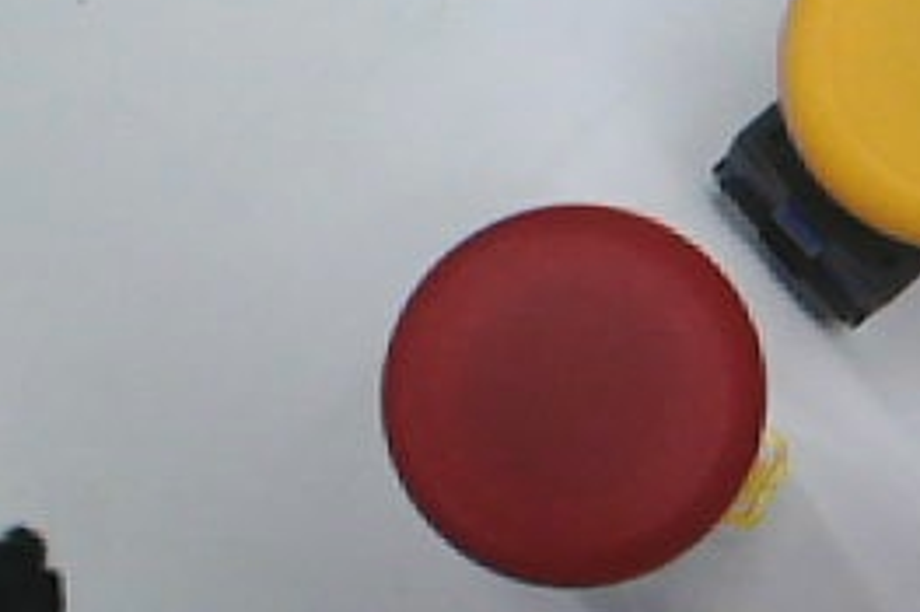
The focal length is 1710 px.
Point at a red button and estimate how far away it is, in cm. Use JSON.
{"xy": [575, 368], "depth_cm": 17.0}
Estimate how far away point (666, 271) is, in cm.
17.2
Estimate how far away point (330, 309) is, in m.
0.244
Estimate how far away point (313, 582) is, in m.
0.239
